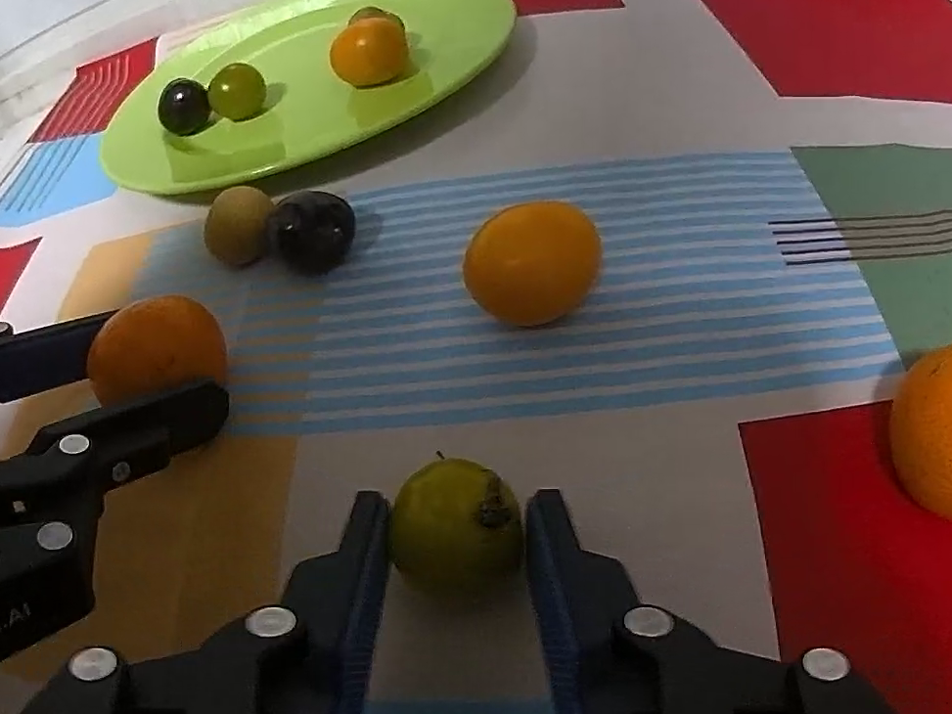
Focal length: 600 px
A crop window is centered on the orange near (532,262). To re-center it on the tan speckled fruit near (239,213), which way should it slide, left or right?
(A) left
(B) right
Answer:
(A)
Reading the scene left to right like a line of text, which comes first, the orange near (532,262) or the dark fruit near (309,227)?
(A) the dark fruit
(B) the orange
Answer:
(A)
